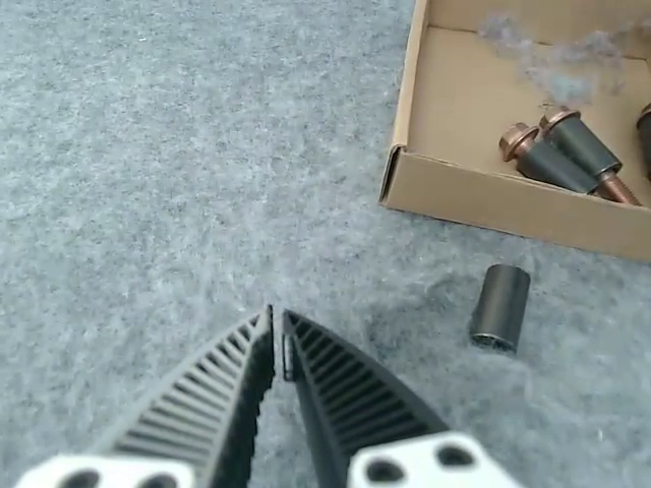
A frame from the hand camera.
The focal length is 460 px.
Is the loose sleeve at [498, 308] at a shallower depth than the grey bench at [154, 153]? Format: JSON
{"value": true}
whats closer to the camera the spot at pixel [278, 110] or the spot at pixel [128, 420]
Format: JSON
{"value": "spot at pixel [128, 420]"}
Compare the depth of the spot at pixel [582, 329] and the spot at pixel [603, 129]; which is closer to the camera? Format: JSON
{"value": "spot at pixel [582, 329]"}
